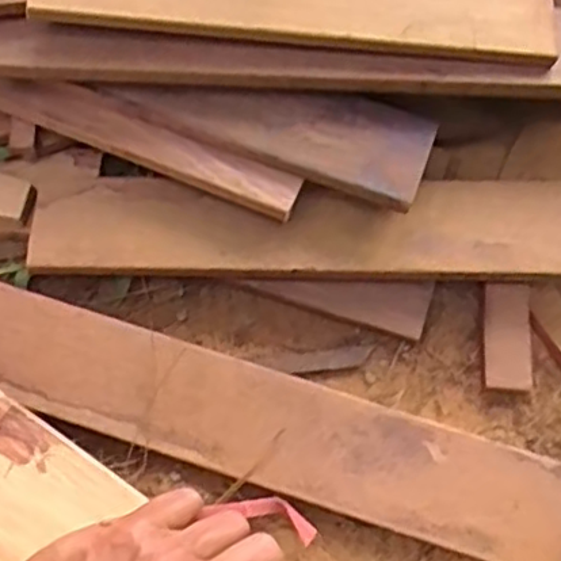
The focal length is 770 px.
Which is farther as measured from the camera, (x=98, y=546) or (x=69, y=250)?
(x=69, y=250)

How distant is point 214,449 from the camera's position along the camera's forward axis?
0.443m

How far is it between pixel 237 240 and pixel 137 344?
3.42 inches

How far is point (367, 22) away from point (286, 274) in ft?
0.509

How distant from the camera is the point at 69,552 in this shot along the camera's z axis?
35.4 centimetres

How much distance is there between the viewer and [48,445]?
0.391 metres

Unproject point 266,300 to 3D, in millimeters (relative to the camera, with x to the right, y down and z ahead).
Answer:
(-9, 12, 492)

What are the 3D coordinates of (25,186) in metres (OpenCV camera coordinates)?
(-0.160, -0.059, 0.475)

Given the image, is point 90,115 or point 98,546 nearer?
point 98,546

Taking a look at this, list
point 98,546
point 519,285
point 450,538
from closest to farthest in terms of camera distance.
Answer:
1. point 98,546
2. point 450,538
3. point 519,285

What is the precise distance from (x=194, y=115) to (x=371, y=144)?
0.108 metres

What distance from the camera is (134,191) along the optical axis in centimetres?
47.8

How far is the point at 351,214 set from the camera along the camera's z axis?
0.480 m

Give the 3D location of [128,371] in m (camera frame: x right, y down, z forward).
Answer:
(-0.089, 0.053, 0.449)

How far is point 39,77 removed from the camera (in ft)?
1.487

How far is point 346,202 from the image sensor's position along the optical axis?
48.2cm

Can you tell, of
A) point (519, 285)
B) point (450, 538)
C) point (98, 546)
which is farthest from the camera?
point (519, 285)

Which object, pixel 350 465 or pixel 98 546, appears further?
pixel 350 465

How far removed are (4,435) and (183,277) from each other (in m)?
0.137

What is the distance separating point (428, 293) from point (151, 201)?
0.182 metres

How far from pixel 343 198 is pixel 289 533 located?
201 mm

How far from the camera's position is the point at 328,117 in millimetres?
466

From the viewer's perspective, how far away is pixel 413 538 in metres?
0.434
